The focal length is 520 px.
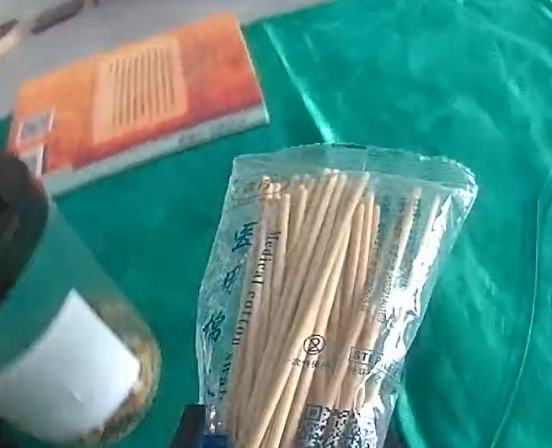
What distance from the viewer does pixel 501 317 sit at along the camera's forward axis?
21.5 cm

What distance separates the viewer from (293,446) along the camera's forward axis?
9.6cm

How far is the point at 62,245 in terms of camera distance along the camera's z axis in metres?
0.172

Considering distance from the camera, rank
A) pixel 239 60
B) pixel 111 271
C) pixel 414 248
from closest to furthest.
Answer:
pixel 414 248 < pixel 111 271 < pixel 239 60

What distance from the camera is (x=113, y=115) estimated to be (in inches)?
14.34

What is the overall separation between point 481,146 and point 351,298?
22.6 cm

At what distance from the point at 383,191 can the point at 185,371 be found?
15.8cm

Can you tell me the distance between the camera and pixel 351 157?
4.62 inches

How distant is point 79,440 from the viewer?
20.0 cm

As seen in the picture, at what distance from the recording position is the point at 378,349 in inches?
3.91

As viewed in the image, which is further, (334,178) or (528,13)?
(528,13)

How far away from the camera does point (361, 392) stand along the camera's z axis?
97mm

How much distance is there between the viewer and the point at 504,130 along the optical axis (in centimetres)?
29.9

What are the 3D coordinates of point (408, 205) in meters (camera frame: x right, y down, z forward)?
(0.028, -0.004, 0.109)

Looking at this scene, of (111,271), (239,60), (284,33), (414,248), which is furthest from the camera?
(284,33)

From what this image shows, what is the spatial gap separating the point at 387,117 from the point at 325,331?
0.253 metres

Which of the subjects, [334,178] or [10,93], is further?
[10,93]

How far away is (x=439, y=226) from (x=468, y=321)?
0.127 m

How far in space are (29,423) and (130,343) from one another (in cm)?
5.5

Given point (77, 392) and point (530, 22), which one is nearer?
point (77, 392)

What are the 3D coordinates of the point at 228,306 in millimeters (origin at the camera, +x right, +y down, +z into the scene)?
(-10, 18, 113)

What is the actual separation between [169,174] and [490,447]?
24.9 cm

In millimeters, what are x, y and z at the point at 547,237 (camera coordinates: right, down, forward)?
(136, 4, 239)
